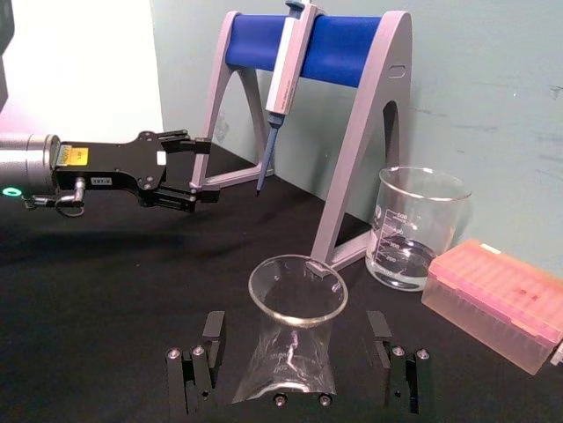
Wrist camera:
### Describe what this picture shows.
A lab-style scene on a black surface shows a robot gripper reaching in from the left near a pipette on a stand, with clear glass vessels, a box with a pinkish-orange lid, and another gripper's fingers at the bottom.

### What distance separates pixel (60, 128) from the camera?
Looks like 92.0 cm.

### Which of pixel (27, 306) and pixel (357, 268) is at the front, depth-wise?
Pixel (27, 306) sits closer.

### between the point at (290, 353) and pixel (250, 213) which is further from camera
It would be pixel (250, 213).

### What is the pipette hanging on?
A stand with a blue crossbar

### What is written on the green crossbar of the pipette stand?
The crossbar of the stand is blue, not green, and no writing is visible on it.

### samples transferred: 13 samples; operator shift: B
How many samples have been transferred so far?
13 samples

